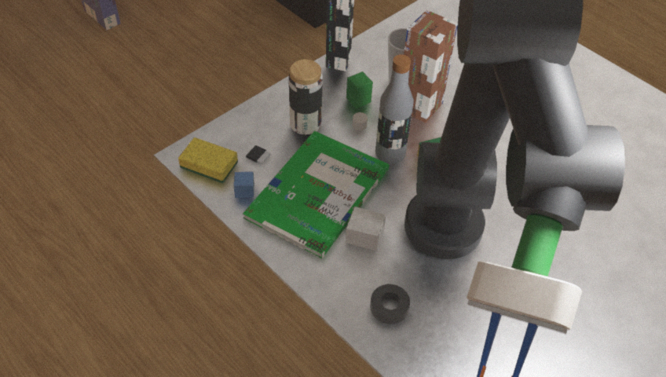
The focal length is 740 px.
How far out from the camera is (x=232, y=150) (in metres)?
1.44

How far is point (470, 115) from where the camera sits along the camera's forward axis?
3.201 ft

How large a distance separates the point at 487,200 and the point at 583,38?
182.3 centimetres

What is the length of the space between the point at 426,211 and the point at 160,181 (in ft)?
3.98

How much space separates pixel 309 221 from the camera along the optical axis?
51.89 inches

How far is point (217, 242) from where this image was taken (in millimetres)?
2136

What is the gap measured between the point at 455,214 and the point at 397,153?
220 millimetres

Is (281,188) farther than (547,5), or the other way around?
(281,188)

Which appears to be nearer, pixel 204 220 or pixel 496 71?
pixel 496 71

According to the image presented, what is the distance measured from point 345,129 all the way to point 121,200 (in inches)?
39.37

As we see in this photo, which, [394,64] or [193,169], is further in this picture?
[193,169]

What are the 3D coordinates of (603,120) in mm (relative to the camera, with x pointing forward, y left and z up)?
(1520, -552, 139)

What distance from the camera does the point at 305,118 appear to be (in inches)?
56.33

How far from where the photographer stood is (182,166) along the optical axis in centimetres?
140.4

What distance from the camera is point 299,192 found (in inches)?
53.55

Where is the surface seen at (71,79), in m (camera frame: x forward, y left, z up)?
(2.558, 0.897, 0.373)

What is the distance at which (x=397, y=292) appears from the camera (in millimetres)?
1223
